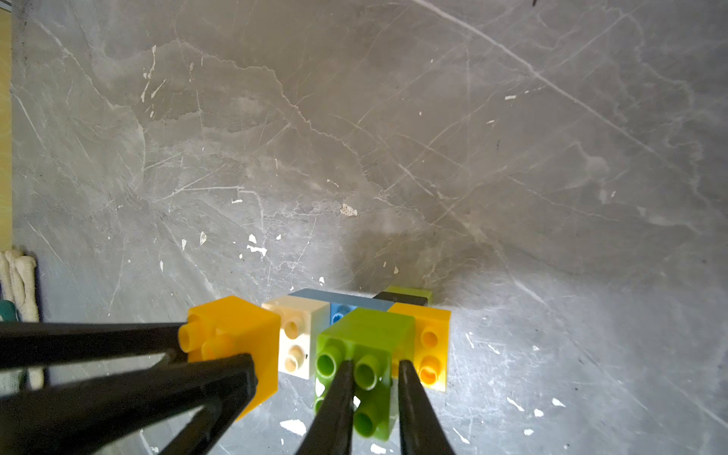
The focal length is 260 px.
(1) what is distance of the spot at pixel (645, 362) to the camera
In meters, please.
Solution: About 0.133 meters.
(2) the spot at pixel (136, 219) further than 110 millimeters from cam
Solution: Yes.
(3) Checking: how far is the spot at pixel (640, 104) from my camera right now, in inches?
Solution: About 5.2 inches.
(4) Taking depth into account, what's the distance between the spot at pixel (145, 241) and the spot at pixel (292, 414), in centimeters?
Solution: About 22.3 centimeters.
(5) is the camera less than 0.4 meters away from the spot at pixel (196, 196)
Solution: Yes.
